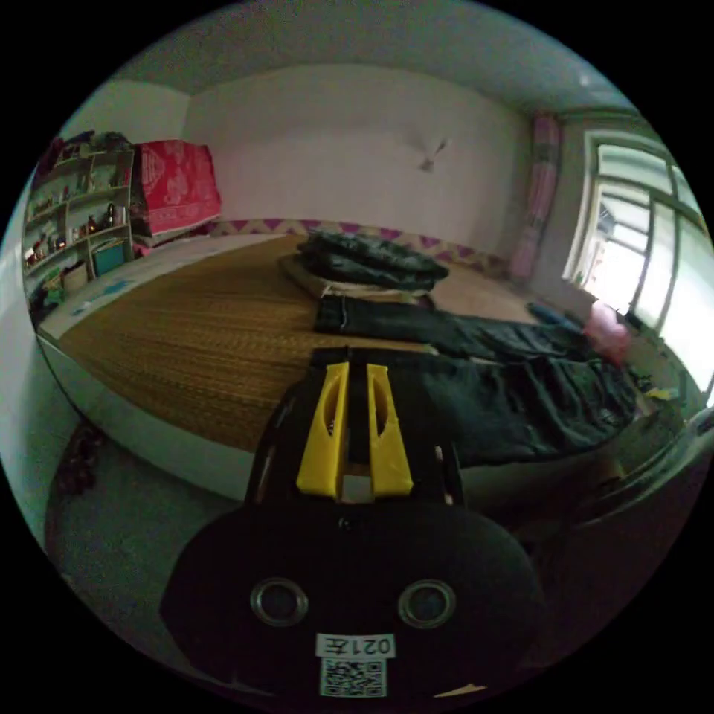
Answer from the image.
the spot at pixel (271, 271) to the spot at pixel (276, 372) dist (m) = 0.61
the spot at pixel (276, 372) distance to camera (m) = 0.30
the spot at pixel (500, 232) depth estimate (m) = 2.03
